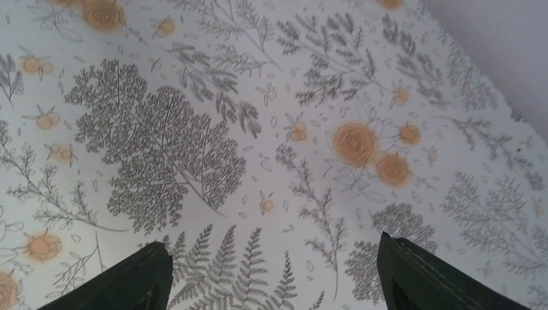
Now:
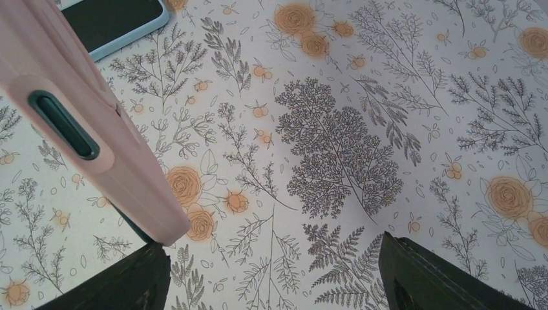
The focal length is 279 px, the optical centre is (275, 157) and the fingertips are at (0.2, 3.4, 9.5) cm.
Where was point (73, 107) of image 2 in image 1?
out of view
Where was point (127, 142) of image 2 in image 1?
out of view
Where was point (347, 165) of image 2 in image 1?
[177, 158]
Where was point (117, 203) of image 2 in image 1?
out of view
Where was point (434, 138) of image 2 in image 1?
[271, 100]
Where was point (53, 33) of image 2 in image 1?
out of view
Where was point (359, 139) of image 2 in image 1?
[186, 123]
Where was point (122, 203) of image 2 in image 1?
out of view
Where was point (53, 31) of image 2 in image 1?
out of view
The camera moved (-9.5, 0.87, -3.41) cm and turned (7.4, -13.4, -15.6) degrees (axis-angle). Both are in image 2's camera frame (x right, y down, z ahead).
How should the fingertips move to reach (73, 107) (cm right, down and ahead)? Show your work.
Same point in image 1: out of view, so can't triangulate
Depth by eye: about 6.7 cm
Right of the camera = (x - centre x) * depth / focal length = (73 - 275) * 6.7 / 279 = -4.9 cm
Down from the camera = (y - centre y) * depth / focal length = (107 - 157) * 6.7 / 279 = -1.2 cm
From the fingertips = (right, down, depth) - fingertips = (-4.9, -1.2, 6.7) - (0.2, 3.4, 9.5) = (-5.1, -4.6, -2.8) cm
Would the fingertips close on that exact spot? no
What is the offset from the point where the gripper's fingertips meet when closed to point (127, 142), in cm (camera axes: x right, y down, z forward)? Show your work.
Same point in image 1: out of view, so can't triangulate
Depth by eye: about 8.8 cm
Right of the camera = (x - centre x) * depth / focal length = (127 - 275) * 8.8 / 279 = -4.7 cm
Down from the camera = (y - centre y) * depth / focal length = (142 - 157) * 8.8 / 279 = -0.5 cm
From the fingertips = (right, down, depth) - fingertips = (-4.7, -0.5, 8.8) - (0.2, 3.4, 9.5) = (-4.9, -3.9, -0.7) cm
Would the fingertips close on that exact spot? no
